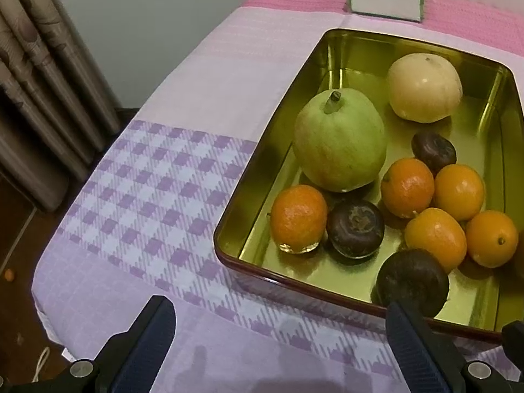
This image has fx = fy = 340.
To spot the gold metal tray seen at (521,147) near the beginning of an edge-to-edge sweep of the photo, should the sweep begin at the right or left edge?
right
With pixel x increasing to the right, is the pale yellow round fruit seen at (425,89)'s x-coordinate minus the image centre's x negative or positive?
positive
From the camera's view, to catch the pale yellow round fruit seen at (425,89) before it topples sideways into the green guava, put the support on its left or right side?
left
